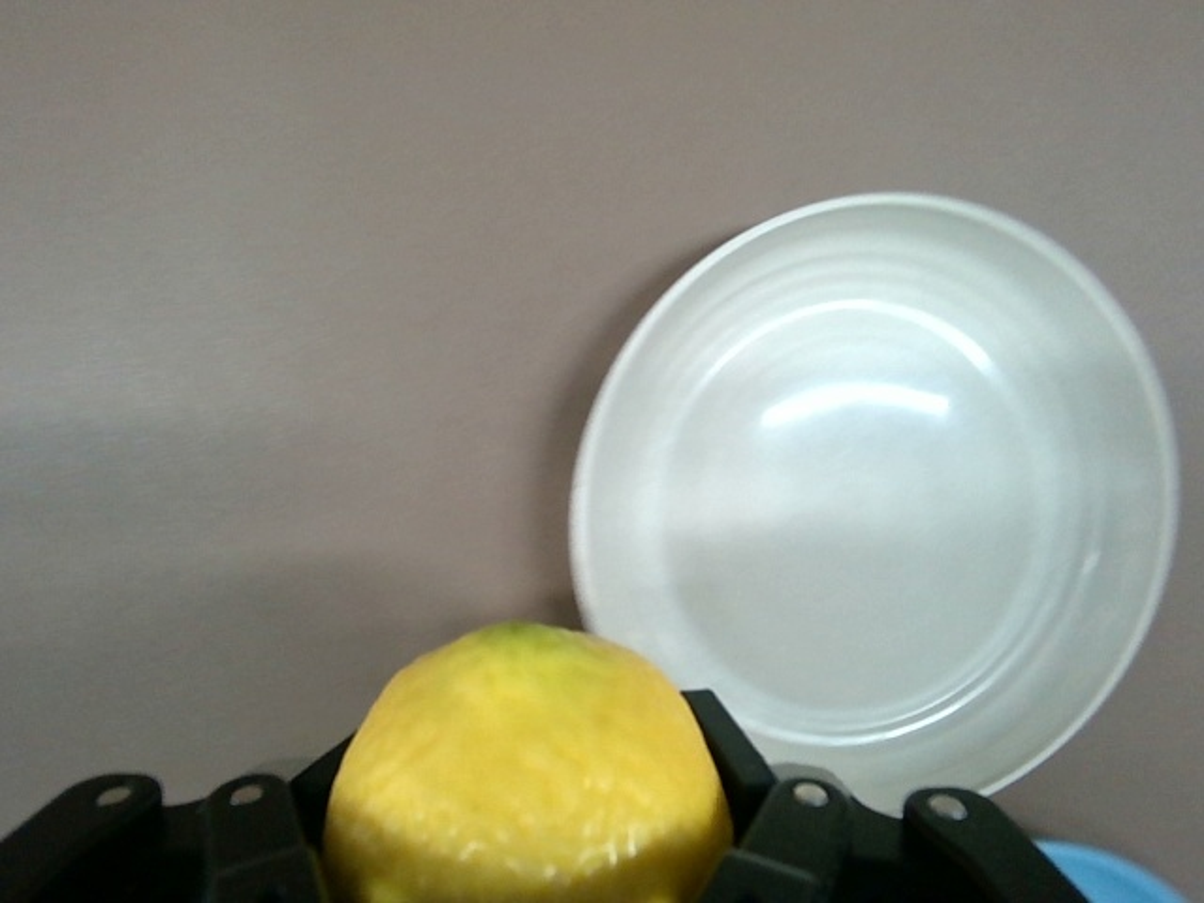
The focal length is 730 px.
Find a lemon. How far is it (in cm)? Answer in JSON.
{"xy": [529, 762], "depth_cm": 9.9}
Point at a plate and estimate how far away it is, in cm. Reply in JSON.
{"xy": [875, 478], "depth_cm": 24.7}
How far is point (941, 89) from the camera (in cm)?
24.3
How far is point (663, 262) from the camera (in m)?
0.23
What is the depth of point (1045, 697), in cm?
24.6
